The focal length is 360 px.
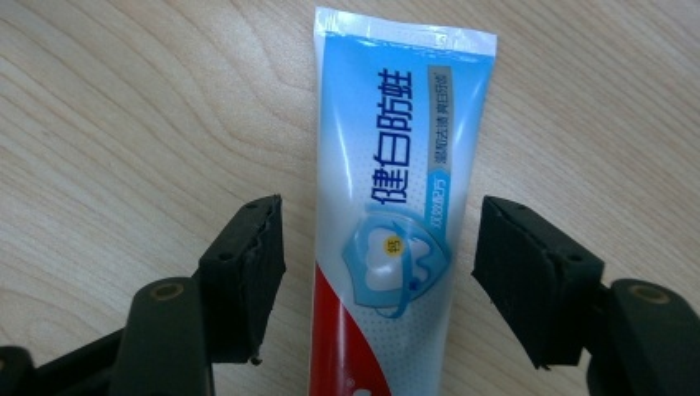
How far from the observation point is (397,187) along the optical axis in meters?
0.102

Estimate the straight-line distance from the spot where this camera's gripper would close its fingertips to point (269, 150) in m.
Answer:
0.043

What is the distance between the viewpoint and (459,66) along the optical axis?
0.113 meters

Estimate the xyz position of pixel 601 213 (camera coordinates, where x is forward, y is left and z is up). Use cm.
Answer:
(12.5, -8.9, -0.6)

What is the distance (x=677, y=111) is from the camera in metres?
0.123

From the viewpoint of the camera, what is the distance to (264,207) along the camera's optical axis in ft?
0.294

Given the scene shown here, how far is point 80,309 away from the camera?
0.406ft

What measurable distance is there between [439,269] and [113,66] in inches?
4.90

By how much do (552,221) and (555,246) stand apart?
0.061 metres

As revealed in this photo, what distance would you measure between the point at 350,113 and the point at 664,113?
110 millimetres

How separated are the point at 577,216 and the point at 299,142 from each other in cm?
10.0

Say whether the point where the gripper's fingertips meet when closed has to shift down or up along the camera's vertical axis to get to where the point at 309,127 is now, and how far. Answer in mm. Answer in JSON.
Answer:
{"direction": "up", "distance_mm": 30}

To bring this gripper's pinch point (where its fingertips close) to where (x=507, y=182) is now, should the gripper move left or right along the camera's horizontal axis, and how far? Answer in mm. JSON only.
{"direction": "right", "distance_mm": 46}

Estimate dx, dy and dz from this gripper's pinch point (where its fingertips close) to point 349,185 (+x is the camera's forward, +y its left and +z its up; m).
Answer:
(-0.011, 0.009, 0.010)

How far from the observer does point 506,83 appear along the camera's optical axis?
122mm

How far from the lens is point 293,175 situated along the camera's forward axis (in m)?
0.122

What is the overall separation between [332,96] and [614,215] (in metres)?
0.107

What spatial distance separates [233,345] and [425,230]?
58 millimetres

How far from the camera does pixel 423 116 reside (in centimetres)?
10.6

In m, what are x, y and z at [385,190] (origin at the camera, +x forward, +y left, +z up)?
(0.102, -0.010, 0.002)

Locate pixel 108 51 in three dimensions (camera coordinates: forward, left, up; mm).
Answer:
(119, 81, 49)

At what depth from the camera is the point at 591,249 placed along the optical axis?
0.126 m

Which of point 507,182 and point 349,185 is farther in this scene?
point 507,182

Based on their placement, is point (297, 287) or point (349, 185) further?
point (297, 287)
